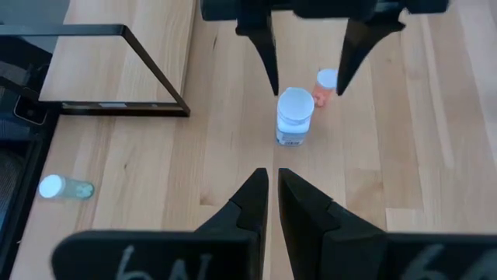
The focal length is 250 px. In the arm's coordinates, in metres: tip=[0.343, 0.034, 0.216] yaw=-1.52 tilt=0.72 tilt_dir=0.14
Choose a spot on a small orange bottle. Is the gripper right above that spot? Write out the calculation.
Small orange bottle: at (325, 85)
Spot straight below the gripper: (270, 215)
Error right in the image ≈ 0.069 m
Error up in the image ≈ 0.144 m
Image right, in the arm's axes = (cos(yaw), sin(yaw)) = (cos(-1.52), sin(-1.52)) = (0.051, -0.999)
Image up, in the arm's axes = (-sin(yaw), cos(yaw)) = (0.999, 0.051)
Move = error right · image right + error up · image up = 0.069 · (0.051, -0.999) + 0.144 · (0.999, 0.051) = (0.147, -0.062) m
Target = tip + move = (0.343, 0.034) + (0.147, -0.062) = (0.490, -0.028) m
Distance to move = √(0.147² + (-0.062)²) = 0.160 m
Lined up (within 0.02 m)? 0.160 ≥ 0.02, so no
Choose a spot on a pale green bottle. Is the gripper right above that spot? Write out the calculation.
Pale green bottle: at (67, 187)
Spot straight below the gripper: (270, 215)
Error right in the image ≈ -0.238 m
Error up in the image ≈ 0.026 m
Image right, in the arm's axes = (cos(yaw), sin(yaw)) = (cos(-1.52), sin(-1.52)) = (0.051, -0.999)
Image up, in the arm's axes = (-sin(yaw), cos(yaw)) = (0.999, 0.051)
Move = error right · image right + error up · image up = -0.238 · (0.051, -0.999) + 0.026 · (0.999, 0.051) = (0.014, 0.239) m
Target = tip + move = (0.343, 0.034) + (0.014, 0.239) = (0.357, 0.273) m
Distance to move = √(0.014² + 0.239²) = 0.239 m
Lined up (within 0.02 m)? 0.239 ≥ 0.02, so no
